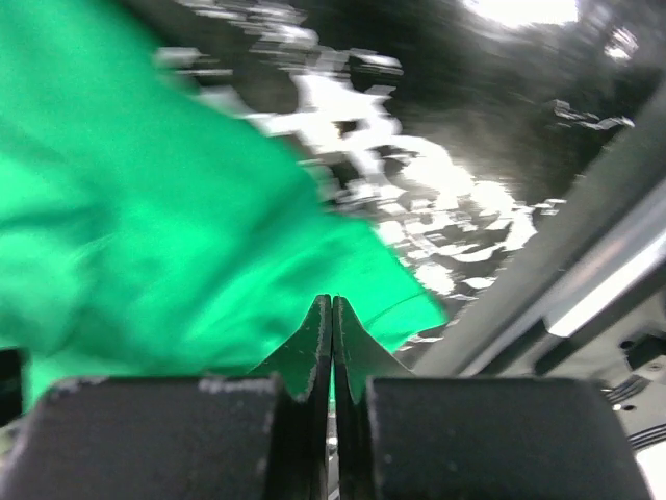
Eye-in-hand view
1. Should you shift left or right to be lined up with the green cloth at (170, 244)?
left
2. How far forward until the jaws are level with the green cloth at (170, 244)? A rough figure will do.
5 centimetres
